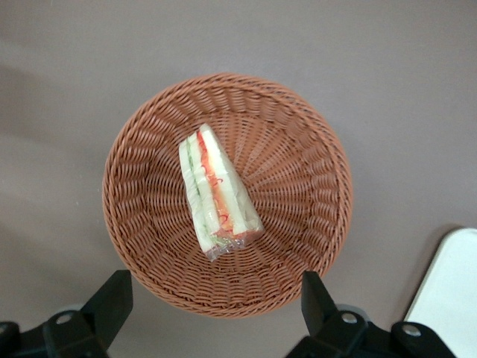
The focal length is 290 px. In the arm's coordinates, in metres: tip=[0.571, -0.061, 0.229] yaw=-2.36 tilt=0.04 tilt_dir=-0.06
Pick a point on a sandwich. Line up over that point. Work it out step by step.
Sandwich: at (217, 194)
Where the gripper would land: (229, 223)
Offset right in the picture ≈ -0.013 m
Offset up in the picture ≈ 0.024 m
Picture right, in the arm's axes = (cos(yaw), sin(yaw)) = (cos(-2.36), sin(-2.36)) = (-0.710, -0.704)
Picture up, in the arm's axes = (-sin(yaw), cos(yaw)) = (0.704, -0.710)
Move = offset right × picture right + offset up × picture up = -0.013 × (-0.710, -0.704) + 0.024 × (0.704, -0.710) = (0.026, -0.008) m
Target = tip + move = (0.571, -0.061) + (0.026, -0.008) = (0.597, -0.069) m
Length of the move = √(0.026² + (-0.008)²) = 0.027 m
Lined up before moving (within 0.02 m)? 0.027 ≥ 0.02, so no
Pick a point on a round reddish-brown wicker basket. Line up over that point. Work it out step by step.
Round reddish-brown wicker basket: at (298, 165)
Where the gripper would land: (229, 223)
Offset right in the picture ≈ 0.083 m
Offset up in the picture ≈ 0.044 m
Picture right, in the arm's axes = (cos(yaw), sin(yaw)) = (cos(-2.36), sin(-2.36)) = (-0.710, -0.704)
Picture up, in the arm's axes = (-sin(yaw), cos(yaw)) = (0.704, -0.710)
Move = offset right × picture right + offset up × picture up = 0.083 × (-0.710, -0.704) + 0.044 × (0.704, -0.710) = (-0.028, -0.090) m
Target = tip + move = (0.571, -0.061) + (-0.028, -0.090) = (0.543, -0.151) m
Length of the move = √((-0.028)² + (-0.090)²) = 0.094 m
Lined up before moving (within 0.02 m)? 0.094 ≥ 0.02, so no
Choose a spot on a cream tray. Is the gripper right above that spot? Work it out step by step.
Cream tray: at (451, 299)
Where the gripper would land: (229, 223)
Offset right in the picture ≈ 0.306 m
Offset up in the picture ≈ -0.152 m
Picture right, in the arm's axes = (cos(yaw), sin(yaw)) = (cos(-2.36), sin(-2.36)) = (-0.710, -0.704)
Picture up, in the arm's axes = (-sin(yaw), cos(yaw)) = (0.704, -0.710)
Move = offset right × picture right + offset up × picture up = 0.306 × (-0.710, -0.704) + (-0.152) × (0.704, -0.710) = (-0.324, -0.108) m
Target = tip + move = (0.571, -0.061) + (-0.324, -0.108) = (0.247, -0.169) m
Length of the move = √((-0.324)² + (-0.108)²) = 0.342 m
Lined up (within 0.02 m)? 0.342 ≥ 0.02, so no
